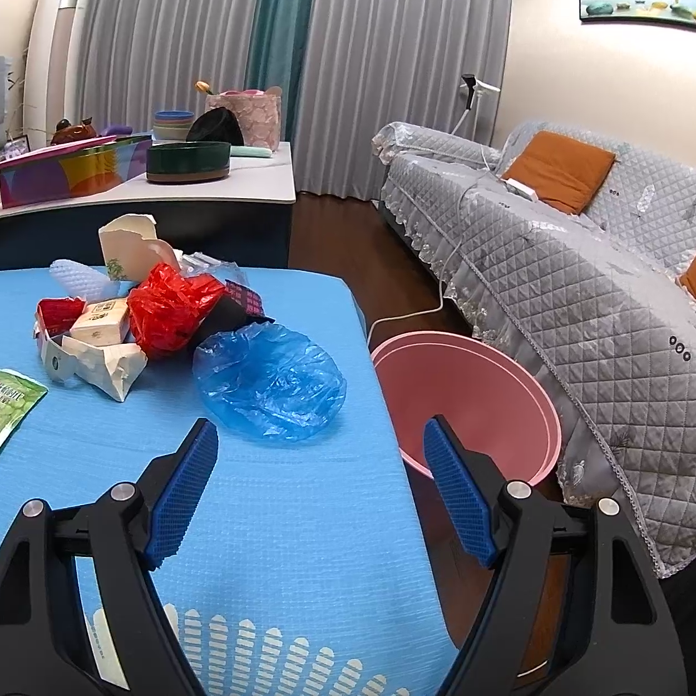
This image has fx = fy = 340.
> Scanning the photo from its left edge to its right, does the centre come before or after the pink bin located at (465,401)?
Before.
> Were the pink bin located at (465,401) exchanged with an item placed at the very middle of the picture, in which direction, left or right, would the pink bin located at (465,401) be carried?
Left.
